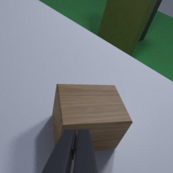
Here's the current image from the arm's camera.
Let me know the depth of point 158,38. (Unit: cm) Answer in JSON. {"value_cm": 256.1}
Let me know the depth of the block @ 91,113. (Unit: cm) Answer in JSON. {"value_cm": 14.2}
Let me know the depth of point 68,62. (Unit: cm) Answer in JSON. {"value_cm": 27.6}
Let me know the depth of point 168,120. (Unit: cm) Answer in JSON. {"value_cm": 22.7}
